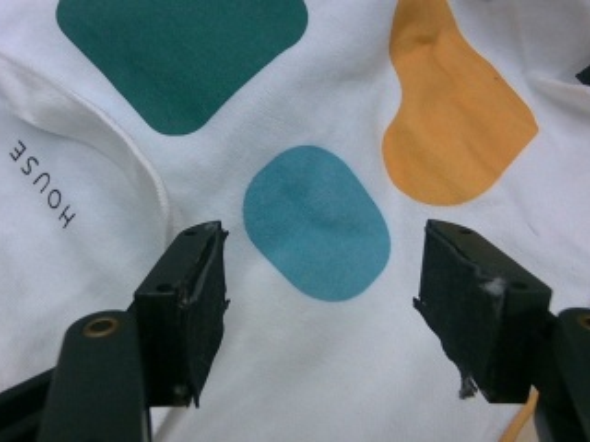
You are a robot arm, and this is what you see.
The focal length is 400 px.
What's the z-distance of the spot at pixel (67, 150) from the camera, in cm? 17.3
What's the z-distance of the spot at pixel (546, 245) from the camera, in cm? 18.9
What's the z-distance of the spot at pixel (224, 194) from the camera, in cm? 17.8
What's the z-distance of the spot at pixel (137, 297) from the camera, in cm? 7.1
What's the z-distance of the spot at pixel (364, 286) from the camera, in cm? 17.6
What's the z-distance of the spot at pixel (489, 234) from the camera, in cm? 19.1
